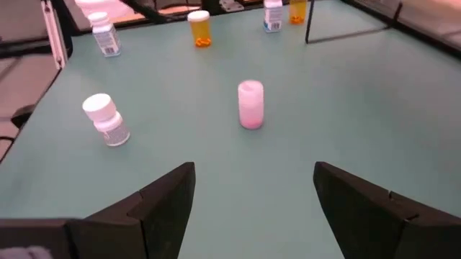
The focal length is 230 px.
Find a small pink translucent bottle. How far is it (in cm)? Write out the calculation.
Pixel: (250, 86)
Edges: (250, 80), (250, 129)
Apparent size = 129 - 80 = 49 px
Physical size: about 6.6 cm
Depth = focal length * physical size / apparent size = 230 * 6.6 / 49 = 31.0 cm
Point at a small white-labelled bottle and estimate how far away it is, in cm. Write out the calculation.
Pixel: (104, 32)
Edges: (95, 38), (115, 30)
Apparent size = sqrt((115 - 95)^2 + (38 - 30)^2) = 22 px
Physical size: about 4.4 cm
Depth = focal length * physical size / apparent size = 230 * 4.4 / 22 = 46.0 cm
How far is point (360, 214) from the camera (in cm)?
7.3
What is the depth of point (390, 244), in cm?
6.2
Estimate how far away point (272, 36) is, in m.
0.53
